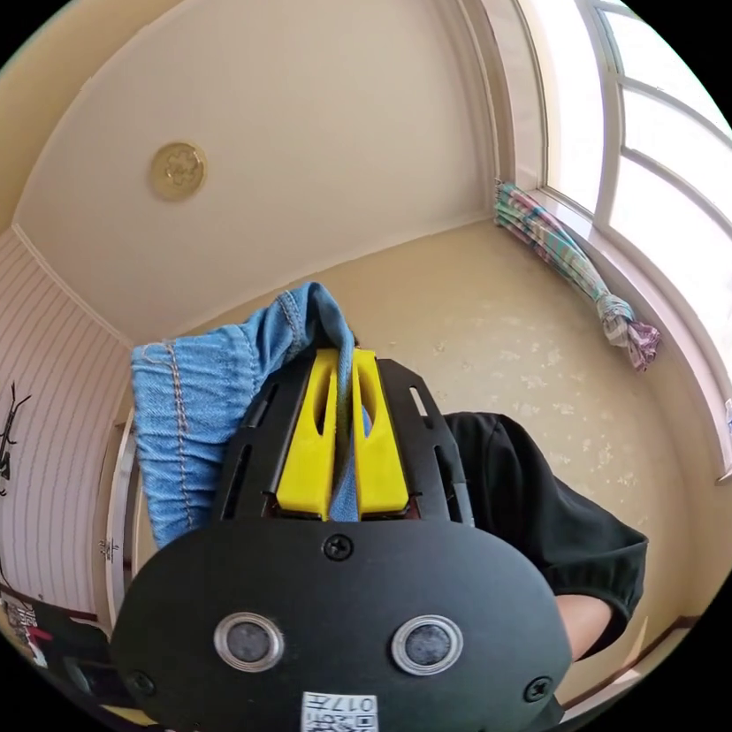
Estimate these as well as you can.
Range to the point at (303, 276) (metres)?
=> 2.369 metres
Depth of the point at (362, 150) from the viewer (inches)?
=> 57.7 inches
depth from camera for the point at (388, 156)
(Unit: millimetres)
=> 1539 millimetres
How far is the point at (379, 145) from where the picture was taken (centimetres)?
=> 144.6 centimetres
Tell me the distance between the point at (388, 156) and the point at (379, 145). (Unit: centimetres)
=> 12.4 centimetres
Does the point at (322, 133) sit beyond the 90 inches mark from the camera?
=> No
